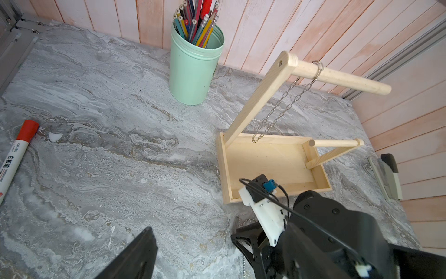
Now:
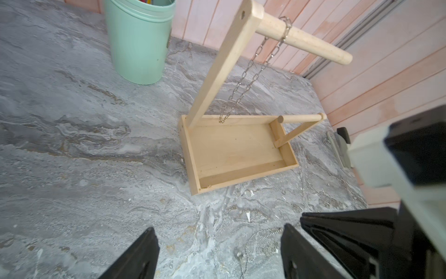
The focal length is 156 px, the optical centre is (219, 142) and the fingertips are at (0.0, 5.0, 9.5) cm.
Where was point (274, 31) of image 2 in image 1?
[307, 73]
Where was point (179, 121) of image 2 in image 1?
[217, 137]
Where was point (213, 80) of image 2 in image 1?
[252, 107]
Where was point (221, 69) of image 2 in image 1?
[259, 100]
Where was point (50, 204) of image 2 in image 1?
[121, 194]
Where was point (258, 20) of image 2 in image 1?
[292, 67]
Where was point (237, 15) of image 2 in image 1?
[275, 63]
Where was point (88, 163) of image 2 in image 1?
[147, 165]
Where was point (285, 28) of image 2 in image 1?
[317, 71]
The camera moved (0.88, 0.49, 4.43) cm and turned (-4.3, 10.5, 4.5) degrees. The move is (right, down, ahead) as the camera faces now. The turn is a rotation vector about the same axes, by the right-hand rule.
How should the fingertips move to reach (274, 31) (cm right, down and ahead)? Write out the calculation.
In image 1: (307, 73)
Lens distortion: small
With the camera's turn undone = (307, 73) rotated by (4.3, -10.5, -4.5) degrees = (269, 59)
Disparity in y = 59 - 31 = 28 px
Pixels from centre = 59 - 142 = -83 px
Depth = (focal length * move down - pixels from centre * move ahead) / disparity = (156 * 0.49 - (-83) * 4.43) / 28 = (76.44 - (-367.69)) / 28 = 444.13 / 28 = 15.9 cm
Right of the camera ~ 5.7 cm
Down from the camera ~ -10.6 cm
Offset = (right, down, depth) - fingertips = (5.7, -10.6, 15.9) - (0.0, 5.0, 9.5) = (5.7, -15.6, 6.4) cm
Would closing now pinch that exact spot? no
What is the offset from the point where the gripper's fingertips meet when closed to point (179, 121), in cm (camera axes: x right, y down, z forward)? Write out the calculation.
In image 1: (217, 137)
Lens distortion: small
With the camera's turn undone = (217, 137) rotated by (4.3, -10.5, -4.5) degrees = (187, 126)
Disparity in x = 187 - 179 = 8 px, too small to triangulate
Estimated depth ~ 33.1 cm
Right of the camera ~ -8.4 cm
Down from the camera ~ -4.2 cm
Offset = (right, down, depth) - fingertips = (-8.4, -4.2, 33.1) - (0.0, 5.0, 9.5) = (-8.4, -9.2, 23.6) cm
Would closing now pinch that exact spot? no
